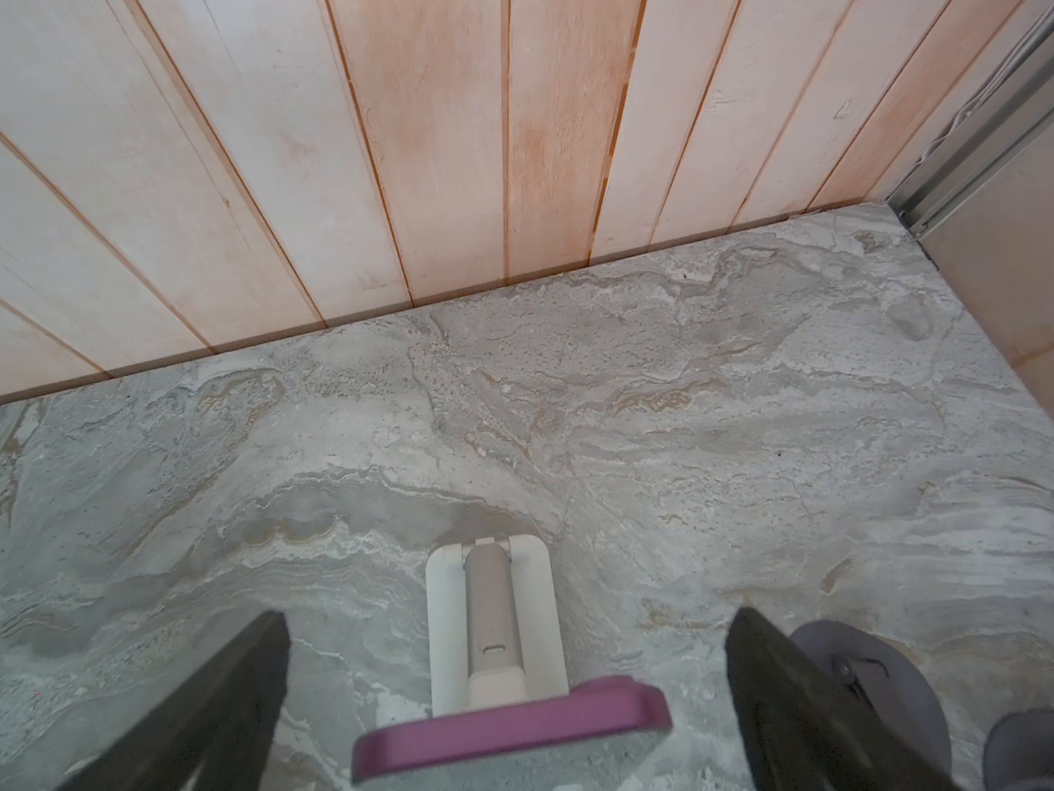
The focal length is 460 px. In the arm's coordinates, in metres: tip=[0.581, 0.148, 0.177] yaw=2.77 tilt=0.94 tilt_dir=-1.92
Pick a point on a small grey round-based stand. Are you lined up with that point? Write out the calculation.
Small grey round-based stand: pixel (872, 669)
Going straight down, the gripper lands at: (508, 629)
Gap right in the picture ≈ 0.174 m
Gap up in the picture ≈ -0.018 m
Picture right, in the arm's axes = (cos(yaw), sin(yaw)) = (cos(2.77), sin(2.77)) = (-0.932, 0.363)
Picture up, in the arm's axes = (-sin(yaw), cos(yaw)) = (-0.363, -0.932)
Move = gap right × picture right + gap up × picture up = 0.174 × (-0.932, 0.363) + (-0.018) × (-0.363, -0.932) = (-0.156, 0.080) m
Target = tip + move = (0.581, 0.148) + (-0.156, 0.080) = (0.425, 0.228) m
Distance to move = √((-0.156)² + 0.080²) = 0.175 m
Lined up (within 0.02 m)? 0.175 ≥ 0.02, so no
